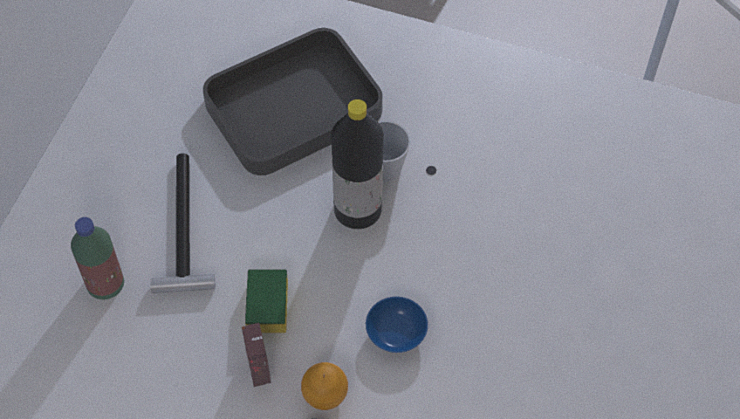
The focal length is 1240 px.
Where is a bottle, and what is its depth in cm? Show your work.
Position in the image: (357, 168)
Opposite edges: (332, 164), (382, 164)
Apparent size = 382 - 332 = 50 px
Real size ≈ 8.4 cm
Distance from the camera = focal length · real size / apparent size = 1240 · 8.4 / 50 = 208.3 cm
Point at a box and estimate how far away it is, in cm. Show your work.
Position in the image: (256, 354)
Opposite edges: (249, 324), (263, 384)
Apparent size = √((263 - 249)² + (384 - 324)²) = 62 px
Real size ≈ 10.7 cm
Distance from the camera = focal length · real size / apparent size = 1240 · 10.7 / 62 = 214.0 cm
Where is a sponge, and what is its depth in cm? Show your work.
Position in the image: (267, 299)
Opposite edges: (266, 269), (266, 333)
Apparent size = 333 - 269 = 64 px
Real size ≈ 11.2 cm
Distance from the camera = focal length · real size / apparent size = 1240 · 11.2 / 64 = 217.0 cm
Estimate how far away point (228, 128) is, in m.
2.307
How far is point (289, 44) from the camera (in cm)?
241.5
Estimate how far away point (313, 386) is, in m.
2.012
